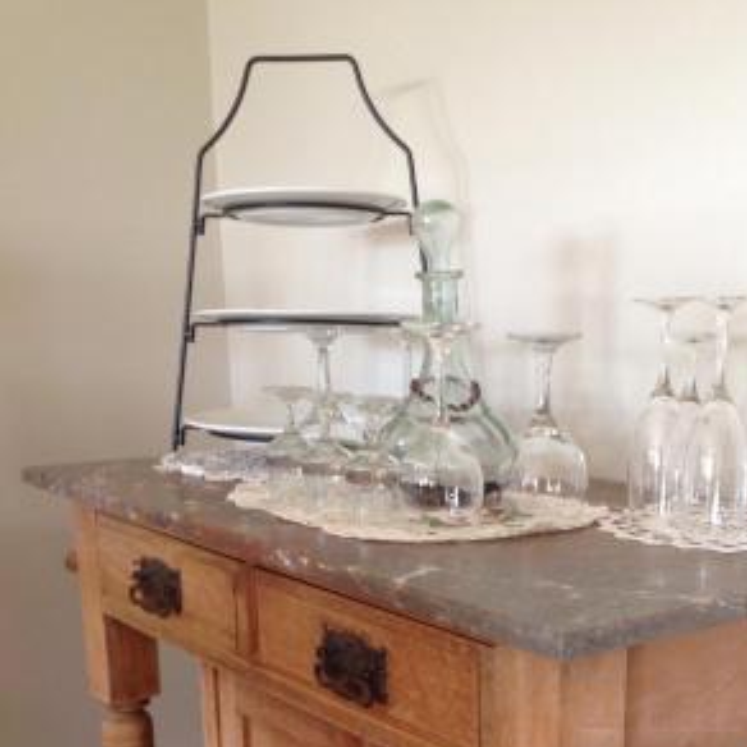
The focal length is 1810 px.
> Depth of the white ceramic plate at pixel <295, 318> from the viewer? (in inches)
That's 78.9 in.
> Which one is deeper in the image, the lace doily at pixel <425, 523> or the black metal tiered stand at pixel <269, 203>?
Probably the black metal tiered stand.
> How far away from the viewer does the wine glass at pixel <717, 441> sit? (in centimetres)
I'd say 177.0 cm.
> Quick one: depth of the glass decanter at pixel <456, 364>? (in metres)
That's 1.844 m.
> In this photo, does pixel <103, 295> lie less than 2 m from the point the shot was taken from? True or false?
false
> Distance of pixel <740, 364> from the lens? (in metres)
Close to 1.869 m.
